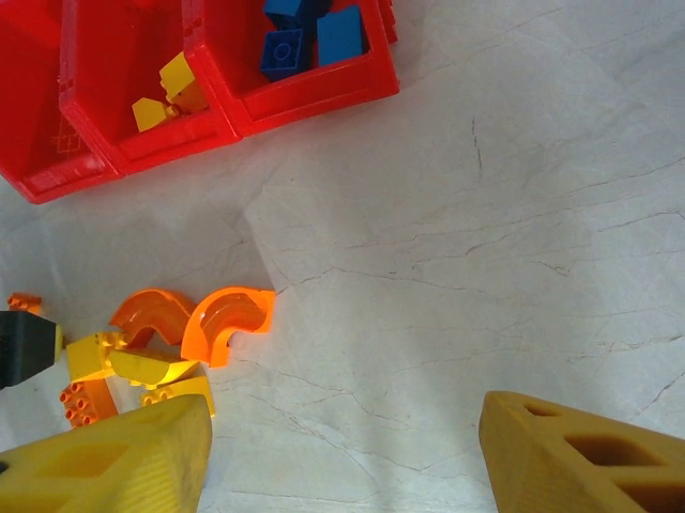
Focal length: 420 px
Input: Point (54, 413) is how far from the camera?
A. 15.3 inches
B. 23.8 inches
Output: A
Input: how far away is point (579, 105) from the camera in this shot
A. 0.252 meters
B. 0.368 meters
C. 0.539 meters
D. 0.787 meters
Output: A
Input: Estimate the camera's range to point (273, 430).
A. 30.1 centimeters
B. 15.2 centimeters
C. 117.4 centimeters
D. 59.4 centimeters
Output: A
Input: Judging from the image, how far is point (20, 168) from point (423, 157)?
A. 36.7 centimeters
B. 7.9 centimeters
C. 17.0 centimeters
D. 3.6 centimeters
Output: A
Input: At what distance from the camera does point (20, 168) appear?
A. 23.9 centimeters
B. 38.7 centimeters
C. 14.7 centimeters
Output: B
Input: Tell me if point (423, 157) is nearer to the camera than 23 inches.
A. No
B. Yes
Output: B
